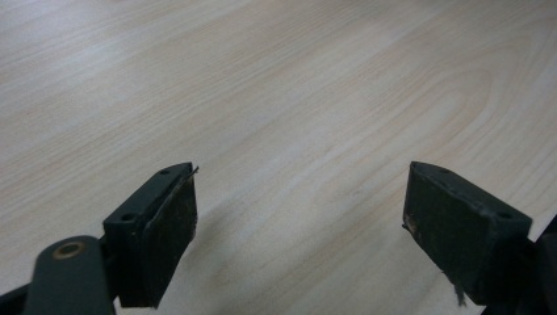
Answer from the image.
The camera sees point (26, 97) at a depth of 13.8 centimetres.
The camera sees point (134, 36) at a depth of 16.1 centimetres.
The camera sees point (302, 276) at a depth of 10.4 centimetres.
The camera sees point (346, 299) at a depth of 10.1 centimetres.
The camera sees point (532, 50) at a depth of 16.8 centimetres.
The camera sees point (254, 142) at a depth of 13.1 centimetres.
